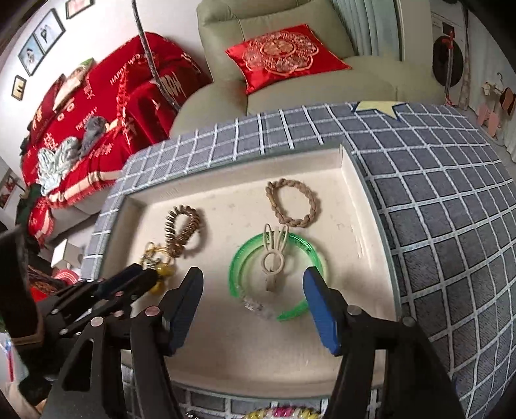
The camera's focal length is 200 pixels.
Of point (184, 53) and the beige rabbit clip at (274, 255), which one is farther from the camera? Point (184, 53) is further.
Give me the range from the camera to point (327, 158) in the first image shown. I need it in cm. It's 19.9 cm away.
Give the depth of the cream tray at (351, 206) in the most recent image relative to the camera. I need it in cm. I'd say 17.9 cm.
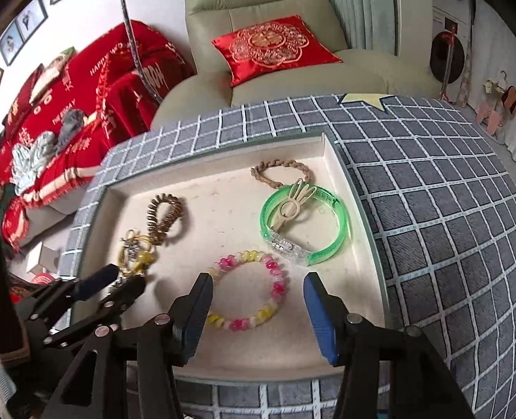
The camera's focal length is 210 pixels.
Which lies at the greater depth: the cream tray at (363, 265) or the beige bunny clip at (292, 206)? That would be the beige bunny clip.
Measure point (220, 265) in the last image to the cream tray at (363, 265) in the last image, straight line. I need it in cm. Somewhere around 11.4 cm.
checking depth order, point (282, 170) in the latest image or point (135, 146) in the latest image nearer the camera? Point (282, 170) in the latest image is nearer the lens.
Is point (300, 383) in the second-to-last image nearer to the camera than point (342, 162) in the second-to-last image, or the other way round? It looks like point (300, 383) in the second-to-last image is nearer.
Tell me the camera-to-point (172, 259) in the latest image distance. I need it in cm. Approximately 19.0 cm.
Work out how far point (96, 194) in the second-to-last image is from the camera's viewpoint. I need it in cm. 90.6 cm, roughly.
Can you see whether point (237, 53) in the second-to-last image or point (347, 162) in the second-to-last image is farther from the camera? Point (237, 53) in the second-to-last image lies farther out.
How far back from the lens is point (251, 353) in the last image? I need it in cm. It's about 13.2 cm away.
